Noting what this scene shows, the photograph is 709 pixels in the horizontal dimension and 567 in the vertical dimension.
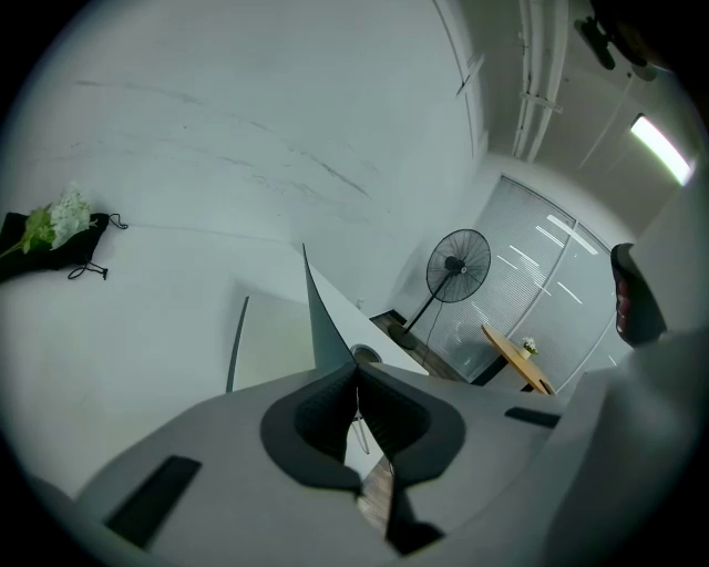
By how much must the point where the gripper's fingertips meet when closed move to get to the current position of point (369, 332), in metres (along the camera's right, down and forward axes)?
(0.022, 0.057, 0.257)

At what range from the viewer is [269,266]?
1.314ft

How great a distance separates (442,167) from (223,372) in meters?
1.516

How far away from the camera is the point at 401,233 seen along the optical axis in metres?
1.159

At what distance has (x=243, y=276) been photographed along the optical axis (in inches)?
12.39

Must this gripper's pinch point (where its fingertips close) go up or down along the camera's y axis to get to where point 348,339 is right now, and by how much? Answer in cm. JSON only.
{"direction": "down", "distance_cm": 5.5}

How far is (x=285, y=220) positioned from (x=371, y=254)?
2.041 feet

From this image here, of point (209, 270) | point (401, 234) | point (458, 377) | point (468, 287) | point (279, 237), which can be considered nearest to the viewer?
point (209, 270)

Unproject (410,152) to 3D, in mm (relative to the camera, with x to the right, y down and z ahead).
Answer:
(282, -685, 714)

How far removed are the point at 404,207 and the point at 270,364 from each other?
1082mm

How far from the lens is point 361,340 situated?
331 millimetres

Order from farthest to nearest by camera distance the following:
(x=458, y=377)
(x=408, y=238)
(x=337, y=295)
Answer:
(x=458, y=377)
(x=408, y=238)
(x=337, y=295)

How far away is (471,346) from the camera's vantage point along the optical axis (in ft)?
5.799

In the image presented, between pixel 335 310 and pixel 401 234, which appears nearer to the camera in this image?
pixel 335 310

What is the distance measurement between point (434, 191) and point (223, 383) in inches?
59.06

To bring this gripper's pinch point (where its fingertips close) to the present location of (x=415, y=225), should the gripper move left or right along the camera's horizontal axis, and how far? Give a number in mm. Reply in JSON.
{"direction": "right", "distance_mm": 470}

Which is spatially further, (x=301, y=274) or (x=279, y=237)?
(x=279, y=237)

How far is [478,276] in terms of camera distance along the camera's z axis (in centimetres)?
148.4

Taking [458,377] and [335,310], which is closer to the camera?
[335,310]

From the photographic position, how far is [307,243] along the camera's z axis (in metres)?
0.652

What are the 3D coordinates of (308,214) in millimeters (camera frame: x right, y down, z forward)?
(-174, -256, 575)

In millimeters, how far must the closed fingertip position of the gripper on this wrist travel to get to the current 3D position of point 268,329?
187

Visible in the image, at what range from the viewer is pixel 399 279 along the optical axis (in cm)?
172.4

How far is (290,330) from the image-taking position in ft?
0.837

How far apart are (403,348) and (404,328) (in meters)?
0.367

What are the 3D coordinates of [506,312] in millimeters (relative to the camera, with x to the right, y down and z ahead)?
(1749, 336, 1542)

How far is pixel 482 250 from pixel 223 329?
1944 mm
